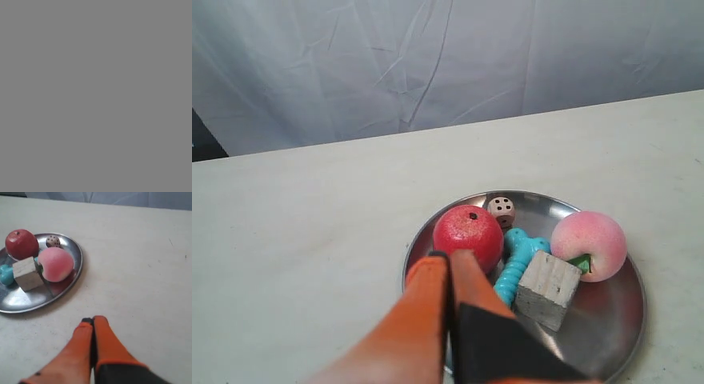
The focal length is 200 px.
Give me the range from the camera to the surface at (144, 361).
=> 332 mm
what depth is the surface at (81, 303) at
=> 421 mm
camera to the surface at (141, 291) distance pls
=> 414 mm
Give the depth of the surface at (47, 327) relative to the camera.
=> 399 mm
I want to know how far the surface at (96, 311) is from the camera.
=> 403 mm
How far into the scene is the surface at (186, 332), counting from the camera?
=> 349 mm
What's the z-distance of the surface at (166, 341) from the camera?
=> 346 mm
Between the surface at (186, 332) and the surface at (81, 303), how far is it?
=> 206 mm
